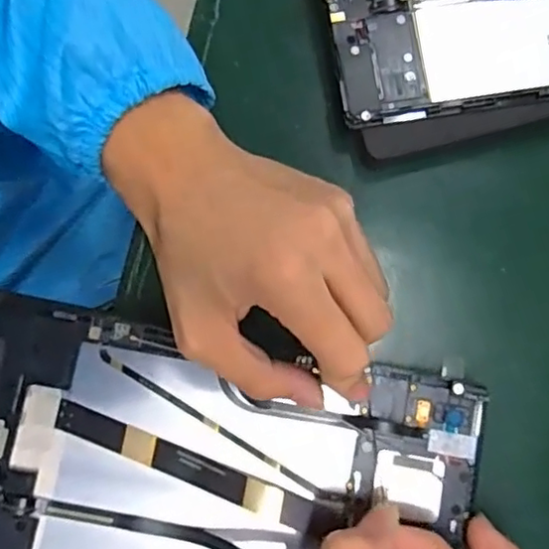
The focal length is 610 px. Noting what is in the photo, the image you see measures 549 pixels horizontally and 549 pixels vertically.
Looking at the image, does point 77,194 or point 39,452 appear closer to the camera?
point 39,452

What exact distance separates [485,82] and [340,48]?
0.260 ft

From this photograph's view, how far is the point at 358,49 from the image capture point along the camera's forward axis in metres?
0.312

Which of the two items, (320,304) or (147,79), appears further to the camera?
(147,79)

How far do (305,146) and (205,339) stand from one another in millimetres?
123

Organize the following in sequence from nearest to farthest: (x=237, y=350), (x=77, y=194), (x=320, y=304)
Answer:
(x=320, y=304) < (x=237, y=350) < (x=77, y=194)

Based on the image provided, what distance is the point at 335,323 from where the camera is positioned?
0.815 feet

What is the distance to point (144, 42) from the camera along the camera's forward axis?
290 mm

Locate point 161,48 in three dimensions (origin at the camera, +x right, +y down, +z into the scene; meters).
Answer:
(-0.055, -0.111, 0.294)

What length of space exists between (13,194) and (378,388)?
0.753 feet

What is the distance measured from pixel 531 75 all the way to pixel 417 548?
9.27 inches

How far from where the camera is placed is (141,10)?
29.7 cm

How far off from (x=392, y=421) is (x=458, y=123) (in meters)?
0.155

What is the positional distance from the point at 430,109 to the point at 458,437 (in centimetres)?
16.4

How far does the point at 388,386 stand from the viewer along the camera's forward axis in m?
0.301

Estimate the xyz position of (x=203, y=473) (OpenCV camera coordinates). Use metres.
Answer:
(-0.033, 0.091, 0.300)

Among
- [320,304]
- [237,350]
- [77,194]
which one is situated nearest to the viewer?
[320,304]

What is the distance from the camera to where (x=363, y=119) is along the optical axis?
31.0 cm

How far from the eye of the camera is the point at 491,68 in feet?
1.016

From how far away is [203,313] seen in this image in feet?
0.893

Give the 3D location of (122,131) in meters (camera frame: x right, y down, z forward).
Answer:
(-0.071, -0.068, 0.288)

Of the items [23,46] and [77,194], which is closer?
[23,46]

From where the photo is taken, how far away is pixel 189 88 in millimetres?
304
